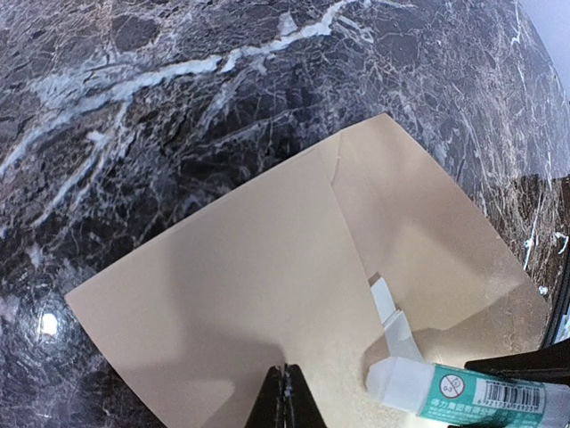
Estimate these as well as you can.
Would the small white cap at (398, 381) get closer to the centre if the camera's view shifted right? yes
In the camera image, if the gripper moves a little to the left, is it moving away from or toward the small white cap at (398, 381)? away from
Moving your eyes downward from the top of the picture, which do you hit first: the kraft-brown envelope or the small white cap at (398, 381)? the kraft-brown envelope
